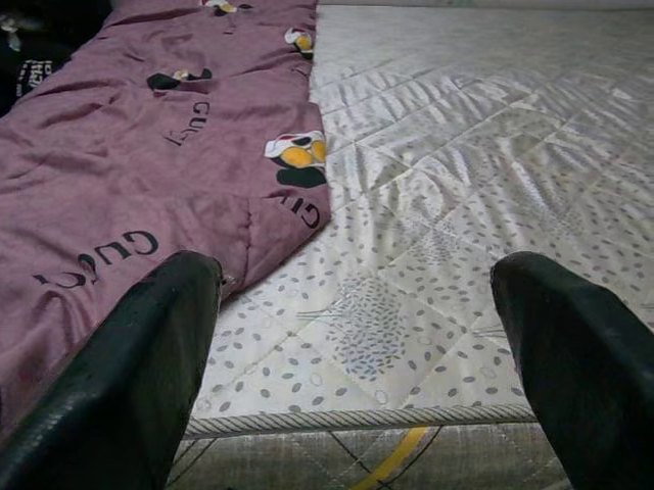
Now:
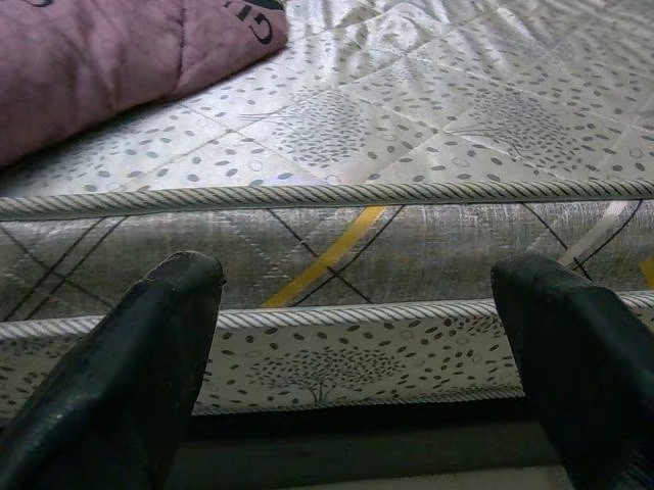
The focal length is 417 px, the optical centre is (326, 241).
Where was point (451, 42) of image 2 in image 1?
[473, 210]
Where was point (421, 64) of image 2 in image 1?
[448, 240]
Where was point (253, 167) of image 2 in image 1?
[314, 381]
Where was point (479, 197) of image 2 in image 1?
[505, 419]
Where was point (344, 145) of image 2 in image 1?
[388, 352]
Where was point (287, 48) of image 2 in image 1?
[330, 221]
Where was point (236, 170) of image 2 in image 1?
[300, 385]
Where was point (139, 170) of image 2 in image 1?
[220, 384]
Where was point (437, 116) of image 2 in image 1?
[465, 311]
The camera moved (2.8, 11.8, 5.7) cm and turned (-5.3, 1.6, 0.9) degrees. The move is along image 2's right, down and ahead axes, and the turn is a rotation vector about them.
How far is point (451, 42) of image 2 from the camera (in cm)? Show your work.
Same point in image 1: (473, 210)
Lens distortion: small
Without the rotation = (473, 210) rotated by (5.3, -1.6, -0.9) degrees = (461, 169)
Disparity in y = 169 - 42 = 127 px
Pixels from centre = 169 - 241 = -72 px
Depth = (focal length * move down - pixels from centre * move ahead) / disparity = (417 * 11.8 - (-72) * 5.7) / 127 = (4920.6 - (-410.4)) / 127 = 5331 / 127 = 42.0 cm
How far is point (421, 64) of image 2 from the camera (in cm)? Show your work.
Same point in image 1: (448, 240)
Lens distortion: small
Without the rotation = (448, 240) rotated by (5.3, -1.6, -0.9) degrees = (436, 200)
Disparity in y = 200 - 64 = 136 px
Pixels from centre = 200 - 241 = -41 px
Depth = (focal length * move down - pixels from centre * move ahead) / disparity = (417 * 11.8 - (-41) * 5.7) / 136 = (4920.6 - (-233.7)) / 136 = 5154.3 / 136 = 37.9 cm
